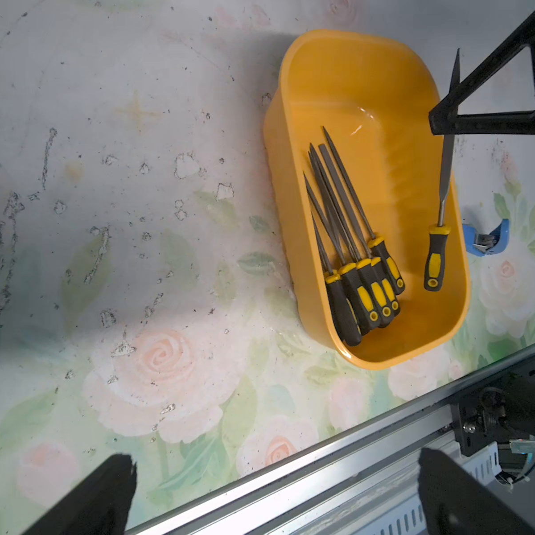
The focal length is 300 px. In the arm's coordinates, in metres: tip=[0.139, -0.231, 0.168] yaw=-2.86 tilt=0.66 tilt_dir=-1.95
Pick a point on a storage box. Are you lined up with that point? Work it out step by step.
Storage box: at (357, 84)
Where the gripper would land if lowered straight down: (191, 357)
Error right in the image ≈ 0.143 m
Error up in the image ≈ 0.226 m
Image right, in the arm's axes = (cos(yaw), sin(yaw)) = (cos(-2.86), sin(-2.86)) = (-0.961, -0.278)
Image up, in the arm's axes = (-sin(yaw), cos(yaw)) = (0.278, -0.961)
Move = error right × image right + error up × image up = 0.143 × (-0.961, -0.278) + 0.226 × (0.278, -0.961) = (-0.075, -0.257) m
Target = tip + move = (0.139, -0.231) + (-0.075, -0.257) = (0.064, -0.488) m
Distance to move = √((-0.075)² + (-0.257)²) = 0.268 m
Lined up (within 0.02 m)? 0.268 ≥ 0.02, so no
